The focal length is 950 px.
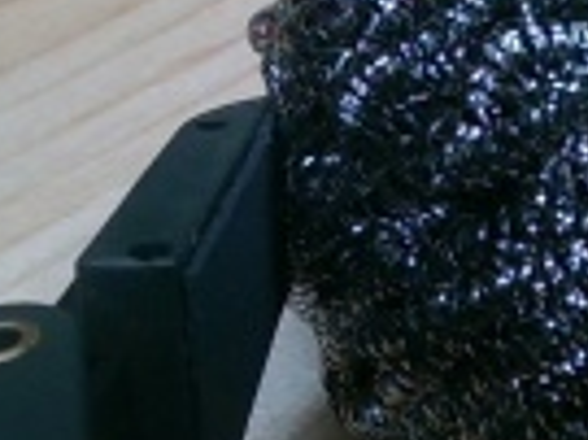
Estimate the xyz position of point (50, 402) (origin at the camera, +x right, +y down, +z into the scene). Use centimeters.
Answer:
(-1.4, 1.1, 6.1)

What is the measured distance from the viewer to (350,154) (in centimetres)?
7.7

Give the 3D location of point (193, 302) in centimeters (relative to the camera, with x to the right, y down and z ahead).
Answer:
(-0.7, 0.6, 6.9)

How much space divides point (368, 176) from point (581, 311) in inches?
0.78

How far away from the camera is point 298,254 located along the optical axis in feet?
0.28

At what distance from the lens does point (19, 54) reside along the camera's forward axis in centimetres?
15.5

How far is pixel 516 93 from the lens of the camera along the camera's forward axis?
0.07m

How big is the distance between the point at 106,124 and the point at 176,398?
0.08 m

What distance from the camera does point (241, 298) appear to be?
0.264ft

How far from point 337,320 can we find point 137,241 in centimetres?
2.0

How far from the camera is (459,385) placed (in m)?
0.07

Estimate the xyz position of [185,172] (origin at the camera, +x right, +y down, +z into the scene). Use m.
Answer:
(-0.009, -0.004, 0.081)

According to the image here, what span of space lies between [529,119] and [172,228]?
2.8 centimetres

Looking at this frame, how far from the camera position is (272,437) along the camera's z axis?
4.77 inches

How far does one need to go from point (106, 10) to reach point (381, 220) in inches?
3.85

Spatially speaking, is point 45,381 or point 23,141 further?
point 23,141

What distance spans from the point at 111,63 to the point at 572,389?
10.3 cm

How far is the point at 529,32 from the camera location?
0.234ft

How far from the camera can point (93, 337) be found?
71 mm
